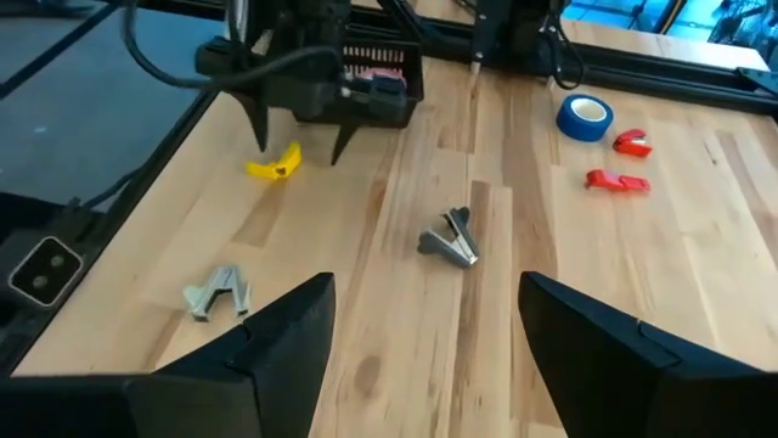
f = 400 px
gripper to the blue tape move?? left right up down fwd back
Looks like 21.5 centimeters right, 0.4 centimeters up and 38.9 centimeters forward.
